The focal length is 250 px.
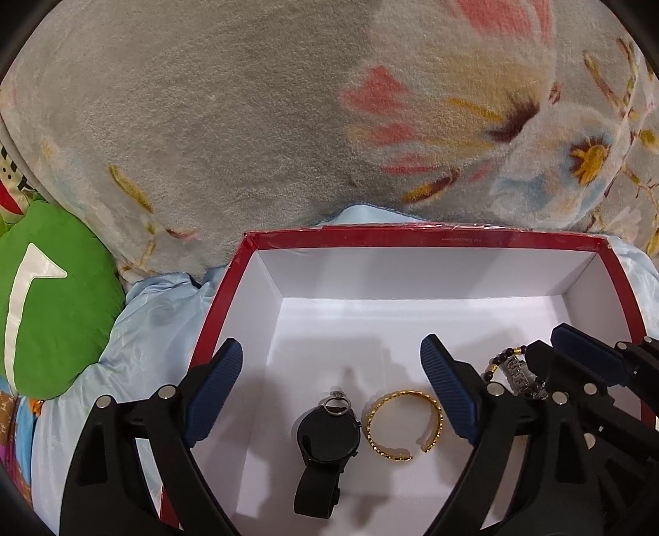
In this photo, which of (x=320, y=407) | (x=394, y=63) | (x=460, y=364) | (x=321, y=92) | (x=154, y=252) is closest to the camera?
(x=460, y=364)

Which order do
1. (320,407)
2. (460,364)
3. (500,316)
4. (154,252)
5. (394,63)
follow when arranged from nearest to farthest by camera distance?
1. (460,364)
2. (394,63)
3. (320,407)
4. (500,316)
5. (154,252)

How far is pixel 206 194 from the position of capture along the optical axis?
210 millimetres

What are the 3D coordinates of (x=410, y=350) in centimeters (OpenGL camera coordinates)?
(6.9, -7.0, -19.8)

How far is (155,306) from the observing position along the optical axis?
0.891ft

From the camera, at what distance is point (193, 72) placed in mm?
117

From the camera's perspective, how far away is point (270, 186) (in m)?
0.213

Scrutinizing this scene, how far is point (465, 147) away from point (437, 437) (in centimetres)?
22.7

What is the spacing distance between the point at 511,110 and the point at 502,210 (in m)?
0.124

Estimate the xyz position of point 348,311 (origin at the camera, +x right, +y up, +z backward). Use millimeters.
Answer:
(18, -40, -233)

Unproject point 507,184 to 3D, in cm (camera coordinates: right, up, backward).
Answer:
(17.6, 8.1, -19.6)

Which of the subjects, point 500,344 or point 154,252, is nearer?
point 500,344

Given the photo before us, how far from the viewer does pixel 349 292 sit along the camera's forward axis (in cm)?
23.0

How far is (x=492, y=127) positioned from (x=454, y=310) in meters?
0.164

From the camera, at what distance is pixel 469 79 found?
118 mm

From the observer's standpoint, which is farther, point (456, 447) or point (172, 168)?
point (172, 168)

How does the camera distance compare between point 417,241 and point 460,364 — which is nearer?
point 460,364

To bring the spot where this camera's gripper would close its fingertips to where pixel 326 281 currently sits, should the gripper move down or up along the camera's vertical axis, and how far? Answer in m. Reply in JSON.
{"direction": "up", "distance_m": 0.023}

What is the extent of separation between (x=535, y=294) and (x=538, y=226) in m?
0.091

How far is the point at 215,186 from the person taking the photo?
0.671ft

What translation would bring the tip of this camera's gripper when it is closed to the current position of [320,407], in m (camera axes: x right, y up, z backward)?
(-0.006, -0.071, -0.040)

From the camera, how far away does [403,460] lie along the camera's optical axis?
0.141 meters

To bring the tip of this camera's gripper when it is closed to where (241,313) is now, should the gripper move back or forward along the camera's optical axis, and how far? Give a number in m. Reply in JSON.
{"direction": "forward", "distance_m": 0.049}

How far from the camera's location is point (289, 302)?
24.8 centimetres

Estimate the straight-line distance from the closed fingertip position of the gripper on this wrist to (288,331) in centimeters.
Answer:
10.9

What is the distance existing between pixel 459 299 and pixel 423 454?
0.143 metres
